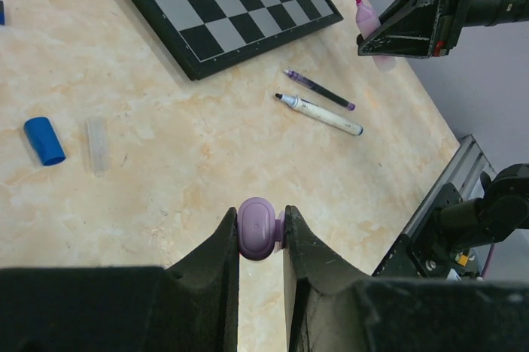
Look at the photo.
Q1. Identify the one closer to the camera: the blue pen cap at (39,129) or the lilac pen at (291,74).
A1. The blue pen cap, it seems.

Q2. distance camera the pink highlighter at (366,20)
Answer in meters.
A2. Approximately 0.373 m.

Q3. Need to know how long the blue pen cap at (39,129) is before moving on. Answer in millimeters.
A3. 33 mm.

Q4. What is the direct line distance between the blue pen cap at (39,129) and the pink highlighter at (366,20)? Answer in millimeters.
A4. About 344 mm.

